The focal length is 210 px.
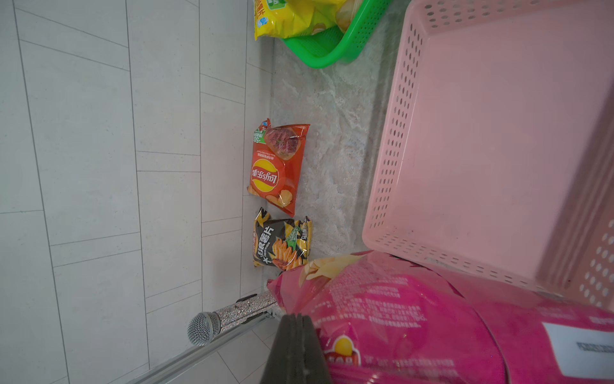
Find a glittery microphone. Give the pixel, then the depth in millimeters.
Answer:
(203, 329), 369 millimeters

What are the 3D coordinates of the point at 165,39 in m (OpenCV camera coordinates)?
(-0.270, -0.302, 0.431)

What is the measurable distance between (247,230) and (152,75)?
0.431 m

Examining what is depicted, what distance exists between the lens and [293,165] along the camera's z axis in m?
0.522

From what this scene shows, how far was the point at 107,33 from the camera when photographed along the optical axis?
0.371 meters

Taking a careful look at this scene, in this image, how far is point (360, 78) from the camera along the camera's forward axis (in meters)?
0.425

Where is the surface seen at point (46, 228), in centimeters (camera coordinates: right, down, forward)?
(-43.9, 4.6, 37.0)

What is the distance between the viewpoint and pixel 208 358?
57.8cm

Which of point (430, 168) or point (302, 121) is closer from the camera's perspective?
point (430, 168)

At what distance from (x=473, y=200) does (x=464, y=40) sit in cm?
22.2

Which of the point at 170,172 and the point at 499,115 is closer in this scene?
the point at 499,115

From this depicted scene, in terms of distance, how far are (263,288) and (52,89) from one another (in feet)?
2.152

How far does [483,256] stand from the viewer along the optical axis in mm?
322

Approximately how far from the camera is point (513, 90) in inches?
11.29

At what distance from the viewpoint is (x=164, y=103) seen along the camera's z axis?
0.456 meters

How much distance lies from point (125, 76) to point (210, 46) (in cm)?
18.8

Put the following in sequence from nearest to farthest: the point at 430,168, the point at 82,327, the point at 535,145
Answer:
the point at 535,145
the point at 430,168
the point at 82,327

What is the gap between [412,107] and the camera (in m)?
0.367
